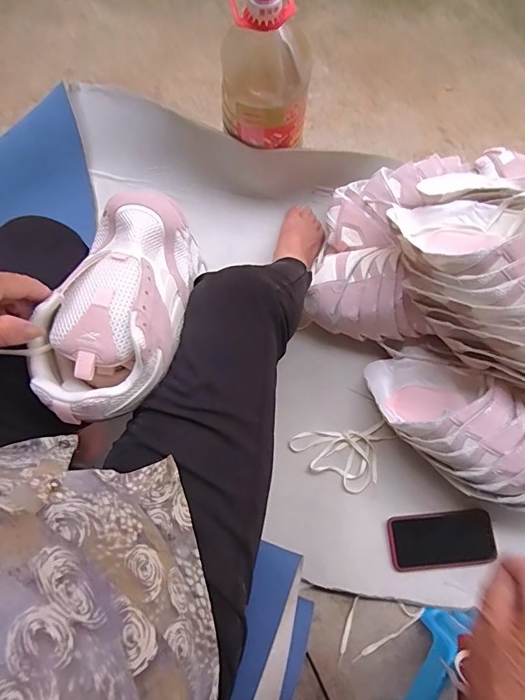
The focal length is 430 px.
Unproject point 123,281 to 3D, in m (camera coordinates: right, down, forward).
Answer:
(-0.126, -0.062, 0.391)

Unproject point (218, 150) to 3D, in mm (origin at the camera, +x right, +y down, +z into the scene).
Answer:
(-80, -366, 792)

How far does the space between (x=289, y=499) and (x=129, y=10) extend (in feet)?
3.772

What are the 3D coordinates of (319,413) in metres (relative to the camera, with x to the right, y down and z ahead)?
(0.098, 0.110, 0.752)

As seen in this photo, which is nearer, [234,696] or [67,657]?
[67,657]

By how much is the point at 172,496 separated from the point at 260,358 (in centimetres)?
14.1

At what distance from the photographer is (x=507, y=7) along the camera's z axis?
108.2cm

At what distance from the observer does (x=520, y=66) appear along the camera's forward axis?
101.8 centimetres

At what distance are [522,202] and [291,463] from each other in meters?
0.519

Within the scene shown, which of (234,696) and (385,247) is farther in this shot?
(385,247)

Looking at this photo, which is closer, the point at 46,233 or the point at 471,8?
the point at 46,233

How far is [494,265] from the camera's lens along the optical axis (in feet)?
1.719

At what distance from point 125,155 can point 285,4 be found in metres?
0.408

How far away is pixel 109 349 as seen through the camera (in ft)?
1.225

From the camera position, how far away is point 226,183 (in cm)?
84.3

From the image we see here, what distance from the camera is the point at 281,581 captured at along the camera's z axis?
450 mm

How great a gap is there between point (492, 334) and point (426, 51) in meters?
0.829

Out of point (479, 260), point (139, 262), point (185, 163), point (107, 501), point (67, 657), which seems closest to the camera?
point (67, 657)

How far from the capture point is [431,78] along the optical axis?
986 mm

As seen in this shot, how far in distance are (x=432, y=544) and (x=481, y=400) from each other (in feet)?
0.877

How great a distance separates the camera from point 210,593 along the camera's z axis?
1.080ft

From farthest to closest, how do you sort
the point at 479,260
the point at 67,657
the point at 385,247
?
the point at 385,247 > the point at 479,260 > the point at 67,657

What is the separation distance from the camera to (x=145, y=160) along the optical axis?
856 millimetres
